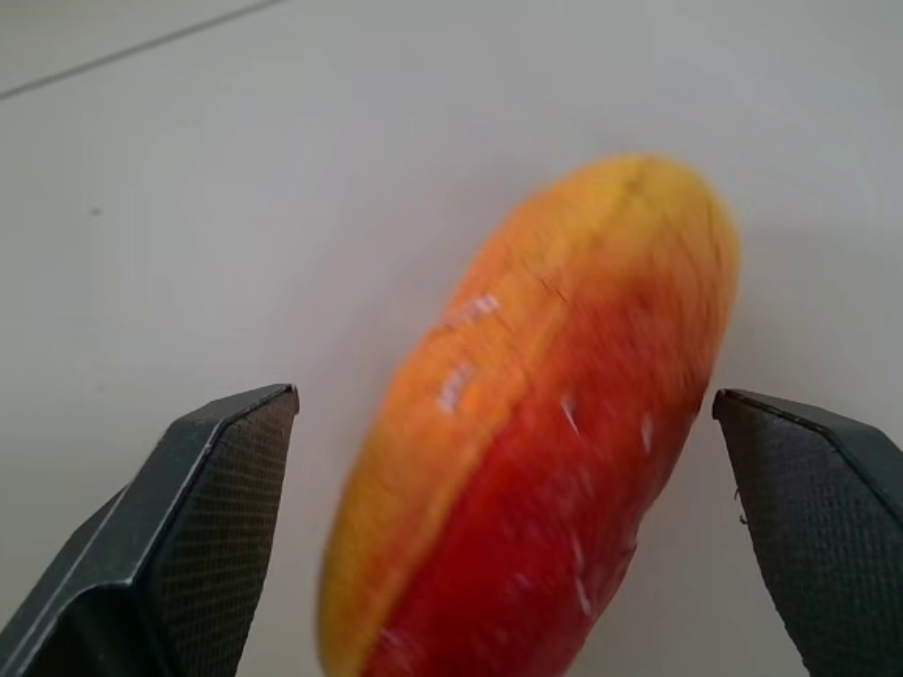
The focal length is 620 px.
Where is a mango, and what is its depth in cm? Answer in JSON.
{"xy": [540, 453], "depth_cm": 7.8}
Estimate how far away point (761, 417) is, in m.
0.085
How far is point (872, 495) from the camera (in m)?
0.064
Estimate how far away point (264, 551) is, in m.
0.086
